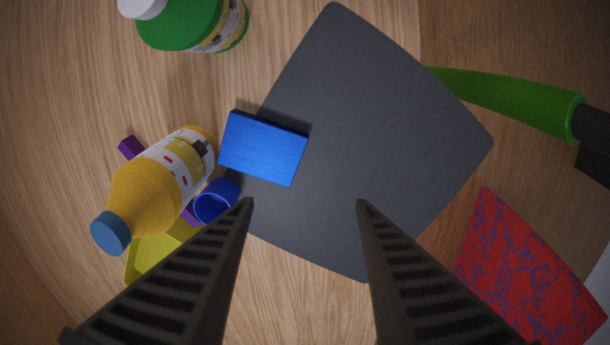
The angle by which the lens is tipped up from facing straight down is 25°.
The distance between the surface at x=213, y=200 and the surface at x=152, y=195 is 0.137 meters.
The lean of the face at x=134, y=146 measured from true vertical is 1°.
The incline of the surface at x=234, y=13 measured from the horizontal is 90°.
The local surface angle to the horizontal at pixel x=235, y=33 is 90°.
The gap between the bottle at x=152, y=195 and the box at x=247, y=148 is 0.004 meters.
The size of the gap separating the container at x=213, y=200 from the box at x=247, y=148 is 0.022 meters.
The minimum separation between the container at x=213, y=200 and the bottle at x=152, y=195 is 0.006 meters.
